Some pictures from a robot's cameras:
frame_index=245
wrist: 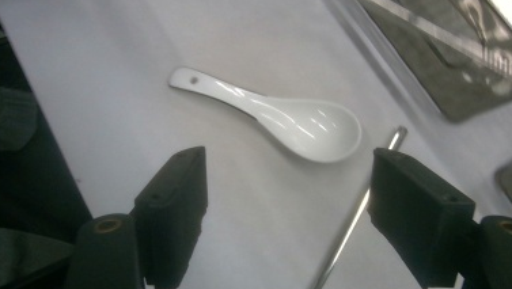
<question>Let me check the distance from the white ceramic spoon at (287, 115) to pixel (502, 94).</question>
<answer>~0.13 metres.</answer>
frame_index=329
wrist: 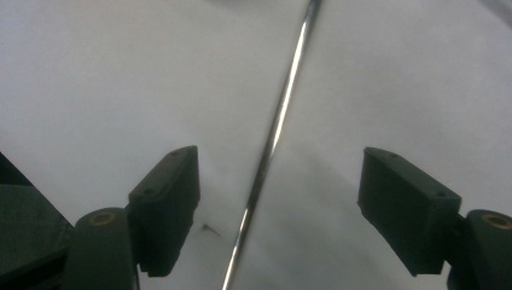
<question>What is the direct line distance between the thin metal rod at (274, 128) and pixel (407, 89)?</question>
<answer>~0.07 metres.</answer>
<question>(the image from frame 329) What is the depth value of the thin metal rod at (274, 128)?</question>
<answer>~0.13 metres.</answer>
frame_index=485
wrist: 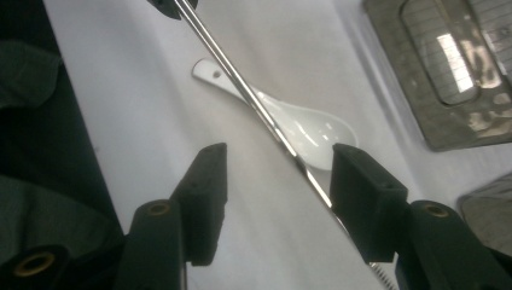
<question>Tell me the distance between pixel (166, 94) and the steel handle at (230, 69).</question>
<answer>~0.05 metres.</answer>
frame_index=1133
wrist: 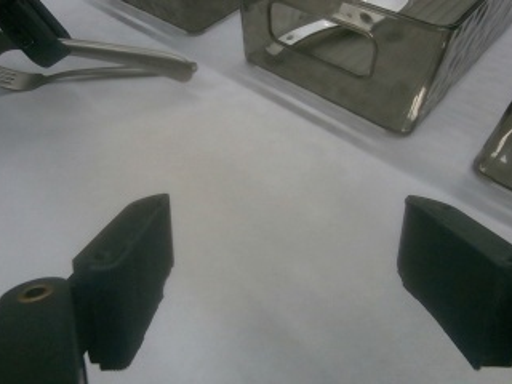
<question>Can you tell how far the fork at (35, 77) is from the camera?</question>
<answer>~0.29 metres.</answer>
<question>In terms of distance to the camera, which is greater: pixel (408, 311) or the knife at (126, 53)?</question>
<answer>The knife at (126, 53).</answer>
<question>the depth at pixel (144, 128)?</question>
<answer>~0.25 metres.</answer>
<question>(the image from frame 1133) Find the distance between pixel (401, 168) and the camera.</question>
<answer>~0.22 metres.</answer>
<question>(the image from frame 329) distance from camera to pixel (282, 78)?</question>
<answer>~0.13 metres.</answer>
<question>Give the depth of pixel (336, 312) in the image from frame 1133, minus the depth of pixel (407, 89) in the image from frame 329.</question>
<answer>0.04 metres.</answer>
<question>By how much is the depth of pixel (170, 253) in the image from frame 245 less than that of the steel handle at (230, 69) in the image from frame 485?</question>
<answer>0.13 metres.</answer>
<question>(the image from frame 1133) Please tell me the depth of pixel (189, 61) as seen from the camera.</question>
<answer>~0.28 metres.</answer>
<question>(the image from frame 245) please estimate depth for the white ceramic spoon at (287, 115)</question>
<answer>~0.20 metres.</answer>
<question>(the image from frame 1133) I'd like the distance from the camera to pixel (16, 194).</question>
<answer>~0.22 metres.</answer>
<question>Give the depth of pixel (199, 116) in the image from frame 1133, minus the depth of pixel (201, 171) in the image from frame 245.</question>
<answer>0.16 metres.</answer>
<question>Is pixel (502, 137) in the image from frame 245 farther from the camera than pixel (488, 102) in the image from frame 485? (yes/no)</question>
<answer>Yes.</answer>
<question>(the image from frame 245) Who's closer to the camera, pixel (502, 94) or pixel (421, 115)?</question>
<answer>Pixel (502, 94).</answer>
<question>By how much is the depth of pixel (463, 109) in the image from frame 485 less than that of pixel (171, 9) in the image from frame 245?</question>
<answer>0.05 metres.</answer>
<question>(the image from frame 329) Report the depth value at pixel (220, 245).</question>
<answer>~0.13 metres.</answer>
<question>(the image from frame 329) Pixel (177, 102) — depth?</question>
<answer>~0.13 metres.</answer>
